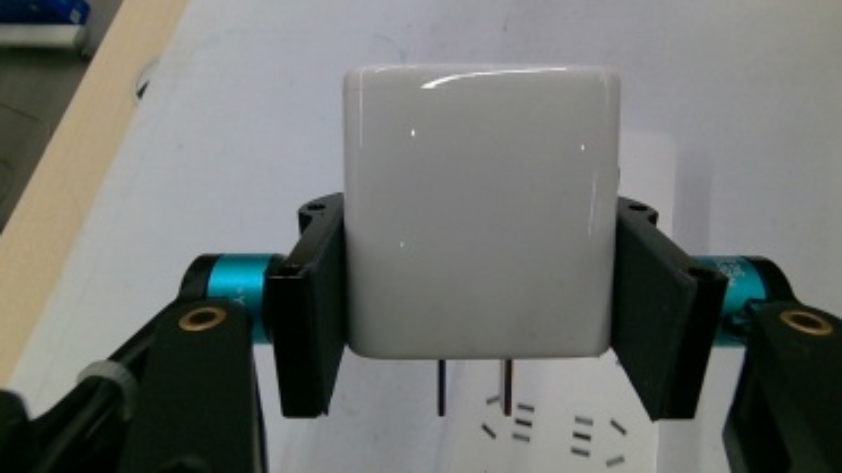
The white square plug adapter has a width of 49mm.
